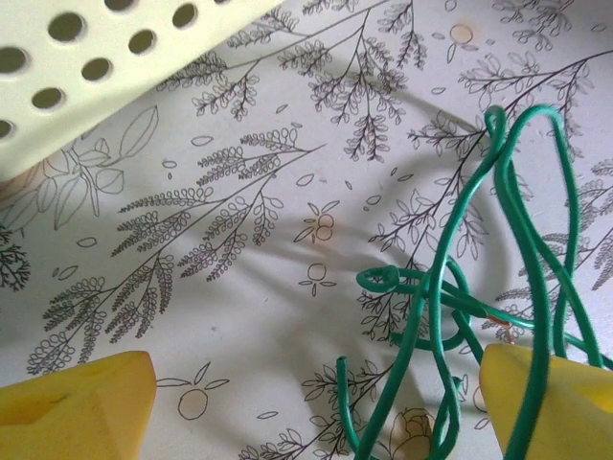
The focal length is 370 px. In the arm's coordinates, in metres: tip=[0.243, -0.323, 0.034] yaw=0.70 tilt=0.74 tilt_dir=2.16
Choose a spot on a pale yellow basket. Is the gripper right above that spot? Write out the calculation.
Pale yellow basket: at (79, 57)
Going straight down, the gripper lands at: (310, 362)
Error right in the image ≈ -0.060 m
Error up in the image ≈ 0.076 m
Image right, in the arm's axes = (cos(yaw), sin(yaw)) = (cos(0.70), sin(0.70)) = (0.765, 0.644)
Image up, in the arm's axes = (-sin(yaw), cos(yaw)) = (-0.644, 0.765)
Move = error right × image right + error up × image up = -0.060 × (0.765, 0.644) + 0.076 × (-0.644, 0.765) = (-0.095, 0.019) m
Target = tip + move = (0.243, -0.323) + (-0.095, 0.019) = (0.148, -0.304) m
Distance to move = √((-0.095)² + 0.019²) = 0.097 m
Lined up (within 0.02 m)? 0.097 ≥ 0.02, so no
